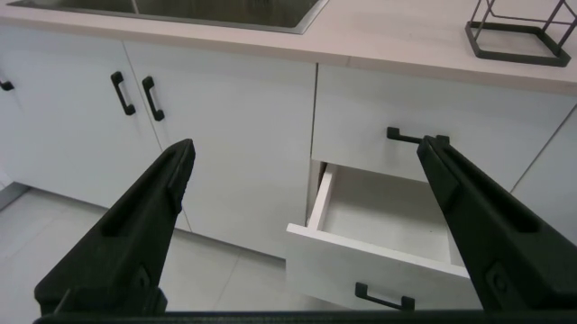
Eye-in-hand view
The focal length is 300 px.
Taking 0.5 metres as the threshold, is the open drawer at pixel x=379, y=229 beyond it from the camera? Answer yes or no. Yes
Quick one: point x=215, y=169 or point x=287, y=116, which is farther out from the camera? point x=215, y=169
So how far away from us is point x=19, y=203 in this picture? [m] 1.157
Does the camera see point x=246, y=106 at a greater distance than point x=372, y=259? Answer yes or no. Yes
